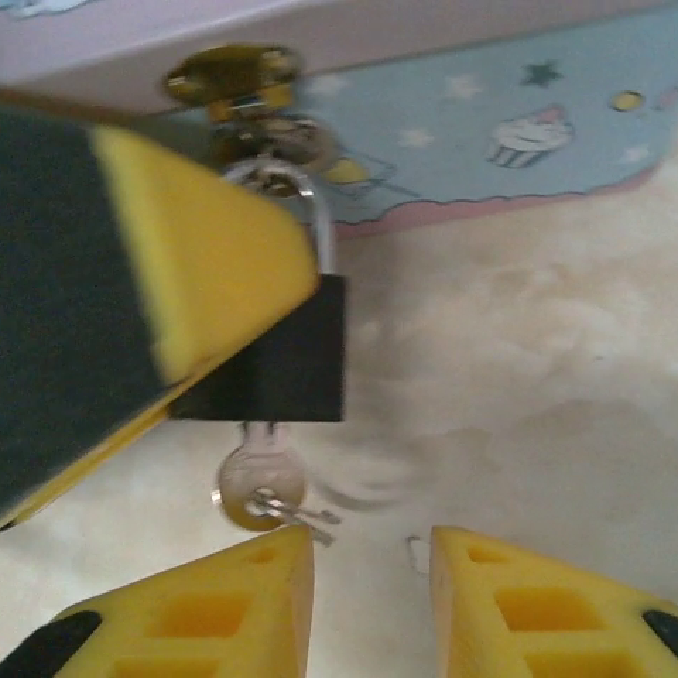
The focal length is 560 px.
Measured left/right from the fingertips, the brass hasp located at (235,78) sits 2.2 centimetres left.
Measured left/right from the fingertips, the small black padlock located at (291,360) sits 1.5 centimetres left.
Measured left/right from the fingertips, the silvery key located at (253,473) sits 2.2 centimetres left.
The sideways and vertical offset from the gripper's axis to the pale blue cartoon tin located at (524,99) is 2.8 centimetres right and 6.9 centimetres up.
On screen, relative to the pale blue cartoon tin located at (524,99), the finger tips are lower.
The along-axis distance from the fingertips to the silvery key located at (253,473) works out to 1.4 centimetres.
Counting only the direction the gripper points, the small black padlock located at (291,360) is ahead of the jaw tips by 2.2 centimetres.
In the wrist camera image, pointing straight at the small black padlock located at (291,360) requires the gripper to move up.
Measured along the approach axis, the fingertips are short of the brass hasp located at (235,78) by 2.8 centimetres.
